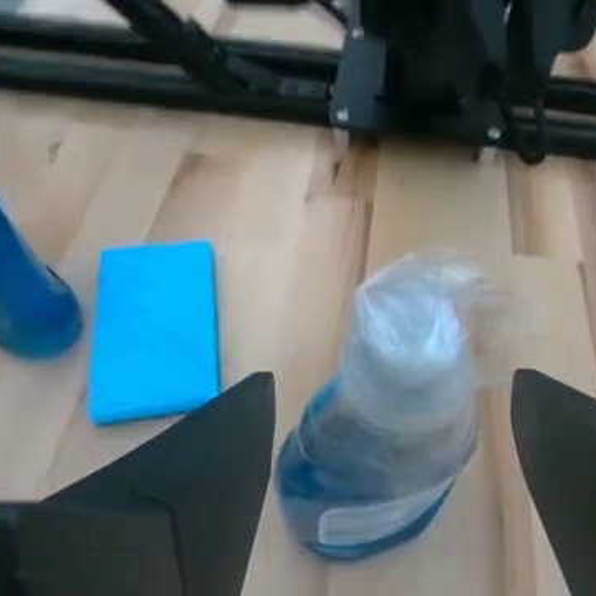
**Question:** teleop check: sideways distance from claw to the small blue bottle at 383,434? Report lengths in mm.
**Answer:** 2 mm to the left

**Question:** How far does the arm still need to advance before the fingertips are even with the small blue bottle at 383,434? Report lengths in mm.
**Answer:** 15 mm

